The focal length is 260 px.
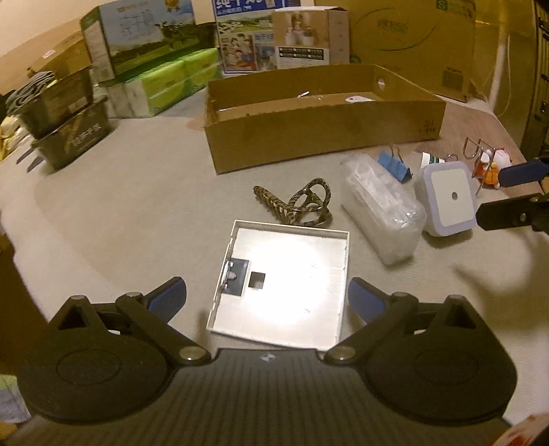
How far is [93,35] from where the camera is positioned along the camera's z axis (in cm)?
35.1

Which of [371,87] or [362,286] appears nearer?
[362,286]

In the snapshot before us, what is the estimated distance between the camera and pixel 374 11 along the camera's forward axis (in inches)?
16.02

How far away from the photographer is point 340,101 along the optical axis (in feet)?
1.41

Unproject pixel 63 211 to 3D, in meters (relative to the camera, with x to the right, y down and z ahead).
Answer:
(-0.301, -0.008, 0.288)

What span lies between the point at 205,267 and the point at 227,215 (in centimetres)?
6.1

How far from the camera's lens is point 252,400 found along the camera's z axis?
44mm

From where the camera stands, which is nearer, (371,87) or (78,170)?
(78,170)

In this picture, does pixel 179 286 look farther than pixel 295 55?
No

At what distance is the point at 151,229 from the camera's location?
245 mm

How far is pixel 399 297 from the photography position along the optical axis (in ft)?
0.30

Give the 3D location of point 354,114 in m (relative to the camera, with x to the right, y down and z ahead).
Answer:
(0.102, -0.120, 0.271)

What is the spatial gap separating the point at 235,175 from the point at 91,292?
0.20 meters

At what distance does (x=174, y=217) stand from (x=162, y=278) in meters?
0.07

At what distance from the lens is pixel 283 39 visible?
45.9cm

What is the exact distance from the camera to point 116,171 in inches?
13.37

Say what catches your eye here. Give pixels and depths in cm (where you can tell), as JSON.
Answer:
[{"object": "flat white square tray", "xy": [284, 278], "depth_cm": 17.7}, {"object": "clear plastic box", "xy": [384, 213]}]

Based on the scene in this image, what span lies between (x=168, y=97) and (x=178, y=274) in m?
0.45
